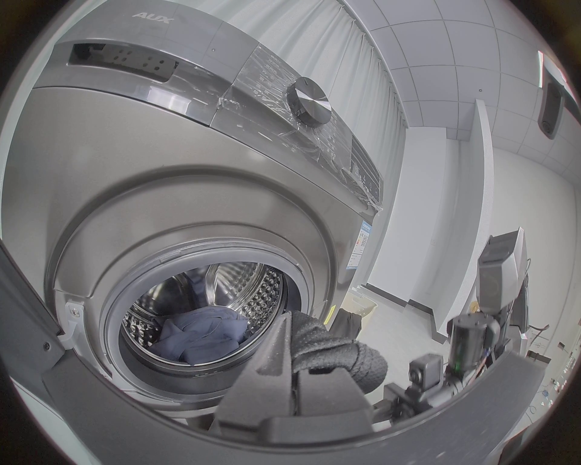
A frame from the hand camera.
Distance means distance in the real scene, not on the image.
The distance separating pixel (246, 216) and pixel (162, 119) is roughly 116 millimetres.
The distance separating pixel (225, 255) and pixel (398, 287) is roughly 2499 millimetres.
The distance separating pixel (155, 203) and pixel (218, 110) is roughly 91 millimetres.
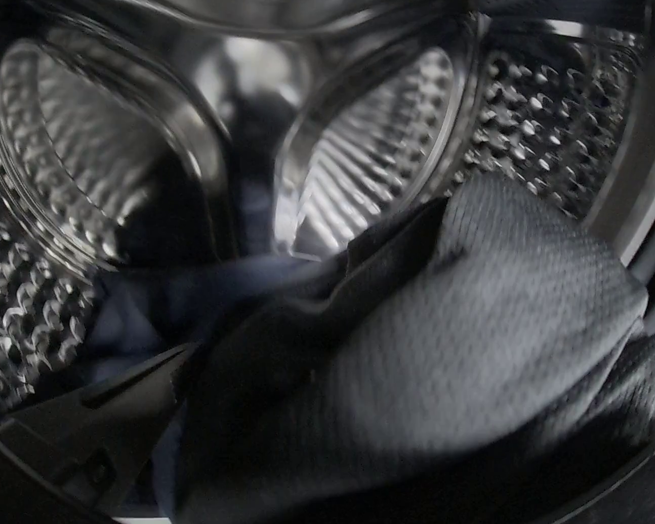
The distance separating pixel (103, 240) and pixel (501, 59) is roughly 462 millimetres.
The distance separating pixel (386, 185) and pixel (296, 241) is roughly 130 millimetres.
The distance separating pixel (522, 13) and pixel (495, 79) is roughly 82 millimetres.
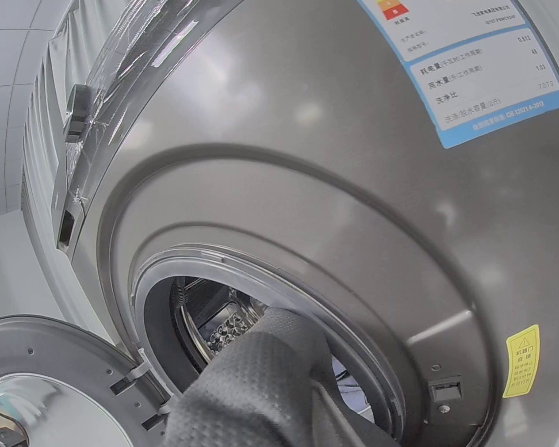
The distance separating pixel (386, 222) and pixel (399, 78) is roughly 62 millimetres.
The distance separating pixel (381, 82) and pixel (265, 190) is roughly 77 millimetres.
The distance separating pixel (312, 215) and pixel (287, 115) is roughly 50 millimetres.
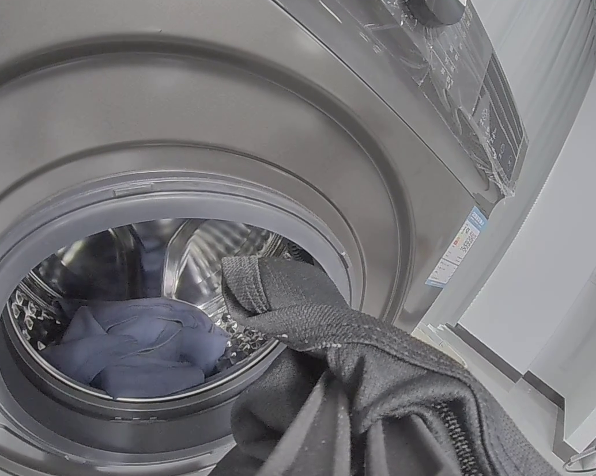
The distance separating pixel (587, 289) and pixel (490, 286) is roughly 781 millimetres.
The distance separating pixel (375, 158) and pixel (98, 281) is roughly 498 millimetres.
The distance separating pixel (278, 118) and pixel (324, 212) is roughly 80 millimetres.
